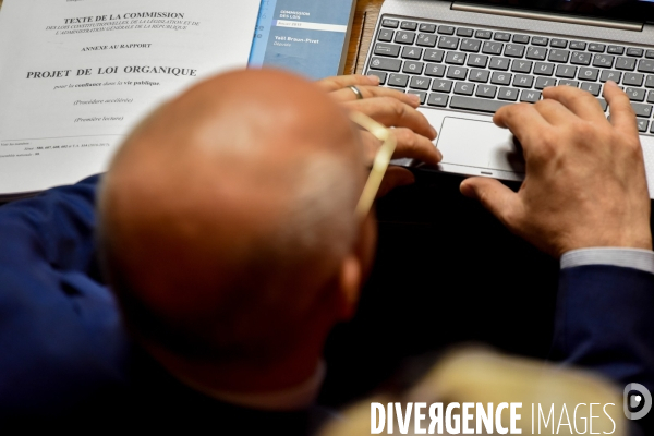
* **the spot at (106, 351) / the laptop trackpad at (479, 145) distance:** 33.3 cm
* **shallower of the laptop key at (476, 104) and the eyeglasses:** the eyeglasses
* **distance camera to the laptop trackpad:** 77.6 cm
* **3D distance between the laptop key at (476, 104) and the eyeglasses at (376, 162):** 19.1 cm
